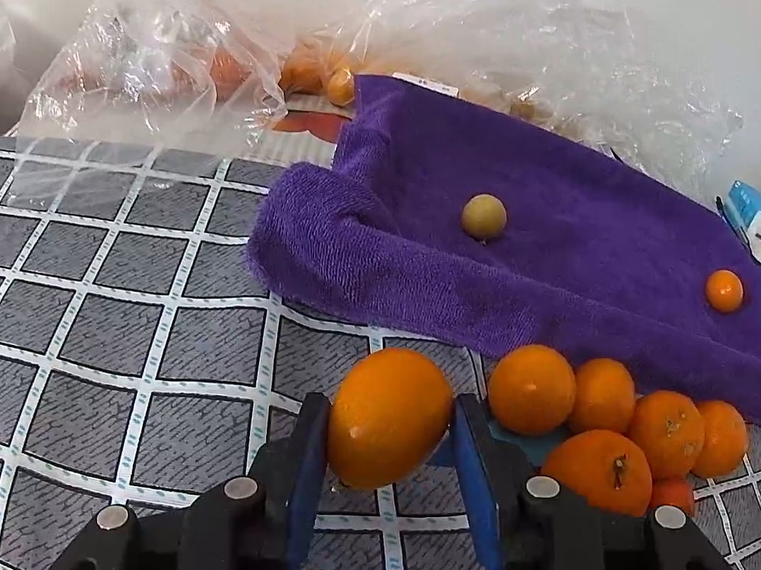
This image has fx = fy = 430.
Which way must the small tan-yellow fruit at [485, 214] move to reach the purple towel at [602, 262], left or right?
right
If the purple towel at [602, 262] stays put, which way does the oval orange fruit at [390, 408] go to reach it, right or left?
right
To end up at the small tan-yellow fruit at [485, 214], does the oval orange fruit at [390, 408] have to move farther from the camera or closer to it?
farther
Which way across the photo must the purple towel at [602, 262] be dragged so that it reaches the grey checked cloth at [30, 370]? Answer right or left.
left
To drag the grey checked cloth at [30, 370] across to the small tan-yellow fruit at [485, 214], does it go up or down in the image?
up
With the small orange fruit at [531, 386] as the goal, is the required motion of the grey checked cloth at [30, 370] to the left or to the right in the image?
right
